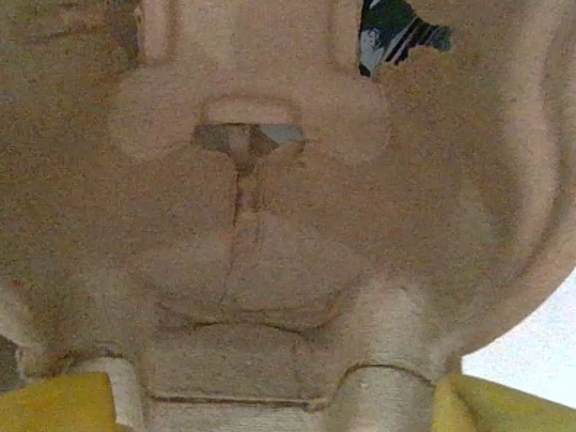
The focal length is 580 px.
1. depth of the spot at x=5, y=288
87 mm.
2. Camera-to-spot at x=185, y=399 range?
95 mm.
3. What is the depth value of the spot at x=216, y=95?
113 mm.
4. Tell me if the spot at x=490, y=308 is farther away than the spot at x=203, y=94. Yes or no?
No.
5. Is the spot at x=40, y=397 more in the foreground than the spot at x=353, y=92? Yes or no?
Yes.
